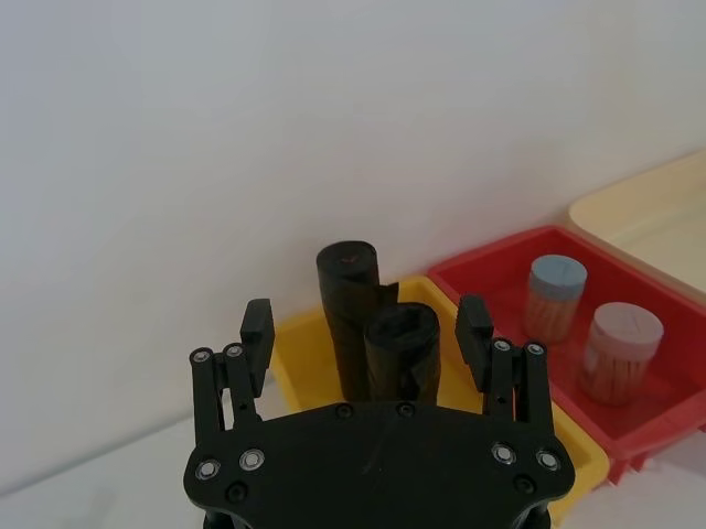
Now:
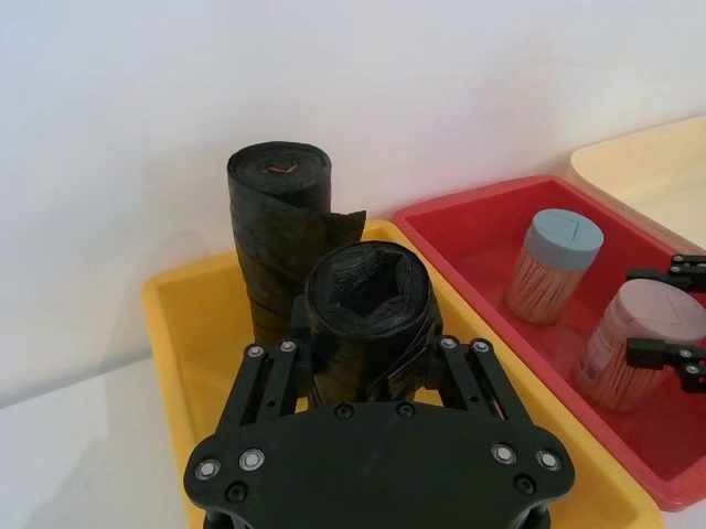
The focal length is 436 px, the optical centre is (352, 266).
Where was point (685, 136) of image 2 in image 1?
[678, 173]
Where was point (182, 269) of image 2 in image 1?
[285, 324]
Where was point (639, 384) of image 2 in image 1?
[621, 381]
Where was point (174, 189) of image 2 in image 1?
[278, 272]
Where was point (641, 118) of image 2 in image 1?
[631, 166]
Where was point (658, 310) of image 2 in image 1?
[622, 325]
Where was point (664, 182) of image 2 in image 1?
[669, 213]
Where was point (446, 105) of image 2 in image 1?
[456, 190]
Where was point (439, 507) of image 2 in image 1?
on the gripper
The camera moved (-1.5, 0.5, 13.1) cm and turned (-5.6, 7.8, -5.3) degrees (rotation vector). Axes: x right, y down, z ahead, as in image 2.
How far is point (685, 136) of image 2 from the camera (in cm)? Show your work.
Same point in image 1: (678, 173)
Lens distortion: small
Without the rotation = (678, 173) rotated by (5.6, -7.8, 5.3) degrees = (608, 164)
Parallax in x = 608 - 685 = -77 px
Pixels from centre = 608 - 352 = 256 px
Depth = (focal length * move right - pixels from centre * move ahead) / parallax = (436 * (-1.5) - 256 * 13.1) / (-77) = (-654 - 3353.6) / (-77) = -4007.6 / (-77) = 52.0 cm
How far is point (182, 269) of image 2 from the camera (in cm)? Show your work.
Same point in image 1: (285, 324)
Lens distortion: small
Without the rotation = (285, 324) rotated by (5.6, -7.8, 5.3) degrees = (220, 273)
Parallax in x = 220 - 182 = 38 px
Pixels from centre = 220 - 352 = -132 px
Depth = (focal length * move right - pixels from centre * move ahead) / parallax = (436 * (-1.5) - (-132) * 13.1) / 38 = (-654 - (-1729.2)) / 38 = 1075.2 / 38 = 28.3 cm
